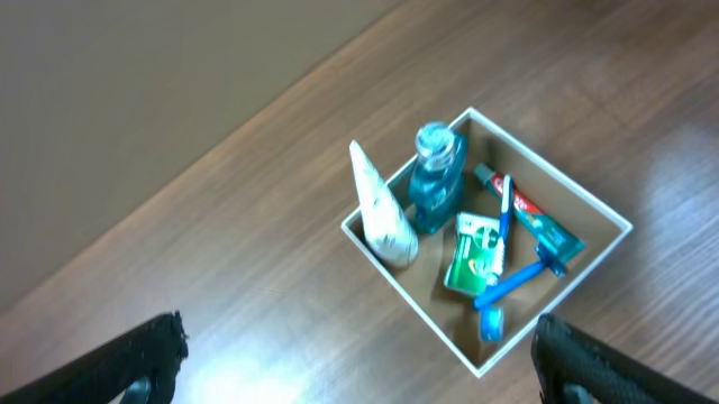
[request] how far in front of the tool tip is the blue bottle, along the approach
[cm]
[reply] 23.4
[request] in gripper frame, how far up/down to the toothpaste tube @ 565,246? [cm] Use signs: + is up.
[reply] -14.8
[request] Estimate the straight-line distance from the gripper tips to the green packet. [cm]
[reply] 34.7
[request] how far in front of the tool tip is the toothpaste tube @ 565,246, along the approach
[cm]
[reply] 26.9
